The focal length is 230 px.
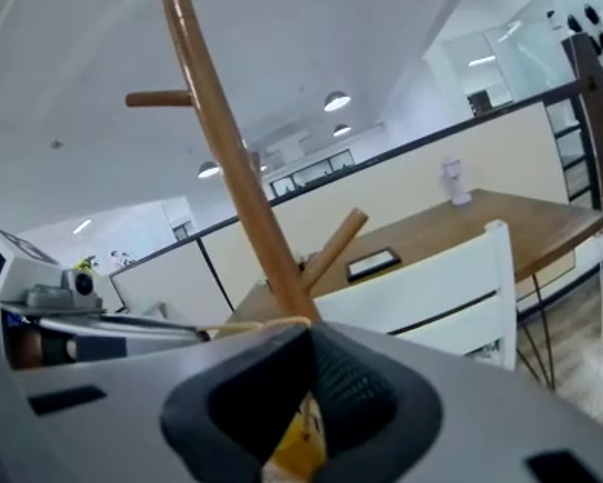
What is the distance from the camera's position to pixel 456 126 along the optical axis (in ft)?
2.510

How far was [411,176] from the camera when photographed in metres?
0.849

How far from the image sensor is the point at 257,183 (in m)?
0.205

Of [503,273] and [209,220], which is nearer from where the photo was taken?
[503,273]

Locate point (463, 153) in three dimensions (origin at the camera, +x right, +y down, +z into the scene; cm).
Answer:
(66.3, -34.2, 77.5)

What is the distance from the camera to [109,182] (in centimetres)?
402.6

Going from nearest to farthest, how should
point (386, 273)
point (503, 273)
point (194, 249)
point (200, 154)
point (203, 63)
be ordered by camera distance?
1. point (203, 63)
2. point (503, 273)
3. point (386, 273)
4. point (194, 249)
5. point (200, 154)

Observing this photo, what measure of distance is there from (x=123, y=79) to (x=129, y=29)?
2.599 feet

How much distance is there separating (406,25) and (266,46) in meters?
2.016

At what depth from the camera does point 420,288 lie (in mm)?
335

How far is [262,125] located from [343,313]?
5476mm

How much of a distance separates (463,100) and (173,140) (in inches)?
207.20

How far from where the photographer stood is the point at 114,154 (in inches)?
141.86

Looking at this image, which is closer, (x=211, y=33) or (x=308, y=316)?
(x=308, y=316)

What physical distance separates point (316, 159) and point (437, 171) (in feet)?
19.973

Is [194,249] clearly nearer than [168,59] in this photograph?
Yes

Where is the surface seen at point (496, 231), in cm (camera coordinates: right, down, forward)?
(29.0, -0.6, 28.5)

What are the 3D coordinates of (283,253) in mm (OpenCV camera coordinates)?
(-16, 11, 217)

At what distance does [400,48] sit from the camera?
248.8cm

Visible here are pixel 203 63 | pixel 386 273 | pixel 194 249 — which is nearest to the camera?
pixel 203 63

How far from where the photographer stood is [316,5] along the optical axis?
2.167 metres

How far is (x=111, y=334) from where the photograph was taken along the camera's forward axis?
0.354 ft

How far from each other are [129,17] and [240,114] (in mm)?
2855
